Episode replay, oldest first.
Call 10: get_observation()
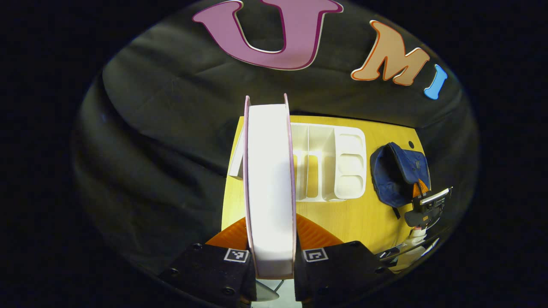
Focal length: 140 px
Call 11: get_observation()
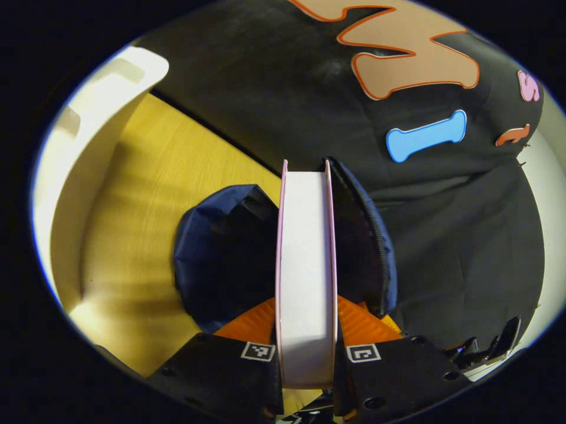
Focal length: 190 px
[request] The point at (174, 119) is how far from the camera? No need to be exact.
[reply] 29 cm
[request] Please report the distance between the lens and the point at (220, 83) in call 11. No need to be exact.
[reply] 26 cm
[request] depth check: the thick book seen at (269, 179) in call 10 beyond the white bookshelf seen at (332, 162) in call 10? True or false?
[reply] False
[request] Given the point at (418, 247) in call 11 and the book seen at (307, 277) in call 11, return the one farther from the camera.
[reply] The point at (418, 247) in call 11
